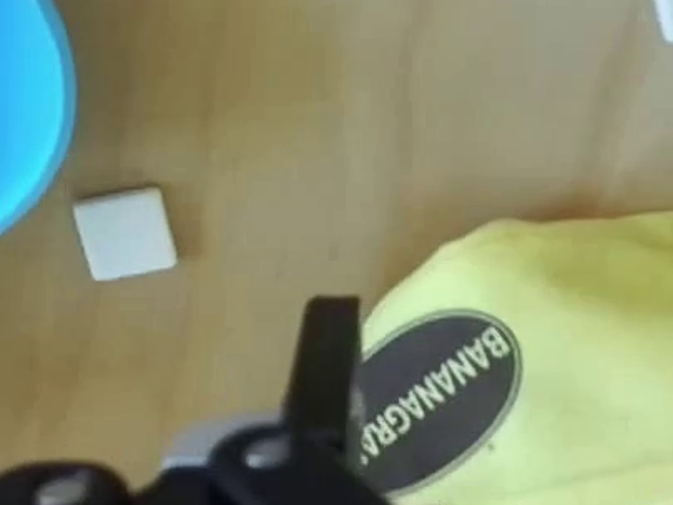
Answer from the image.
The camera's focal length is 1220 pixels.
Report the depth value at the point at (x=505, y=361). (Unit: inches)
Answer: About 9.6 in
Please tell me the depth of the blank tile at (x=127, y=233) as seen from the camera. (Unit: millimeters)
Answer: About 266 mm
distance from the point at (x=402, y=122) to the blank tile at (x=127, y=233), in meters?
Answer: About 0.064 m
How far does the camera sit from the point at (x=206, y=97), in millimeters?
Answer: About 256 mm
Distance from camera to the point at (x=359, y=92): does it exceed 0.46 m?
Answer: No
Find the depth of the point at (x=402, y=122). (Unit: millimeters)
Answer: About 261 mm
